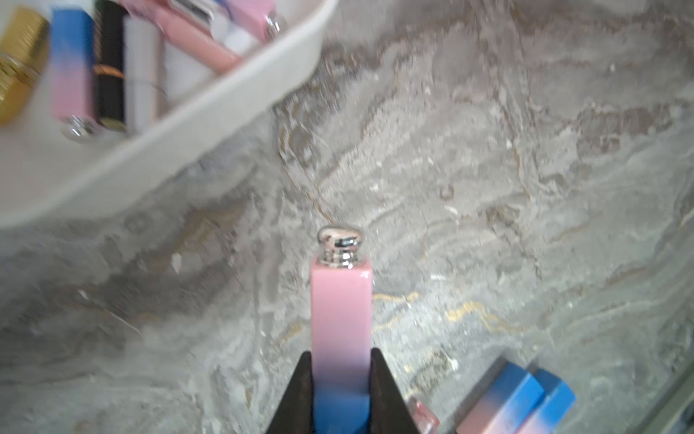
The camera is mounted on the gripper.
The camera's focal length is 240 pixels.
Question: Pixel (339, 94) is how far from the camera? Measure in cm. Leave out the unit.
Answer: 19.5

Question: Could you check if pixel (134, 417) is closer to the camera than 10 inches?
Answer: yes

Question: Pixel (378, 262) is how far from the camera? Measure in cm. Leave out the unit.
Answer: 19.0

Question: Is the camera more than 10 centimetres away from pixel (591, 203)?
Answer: yes

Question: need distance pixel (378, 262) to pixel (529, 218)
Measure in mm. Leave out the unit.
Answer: 140

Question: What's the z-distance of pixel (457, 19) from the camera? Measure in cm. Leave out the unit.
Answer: 21.4

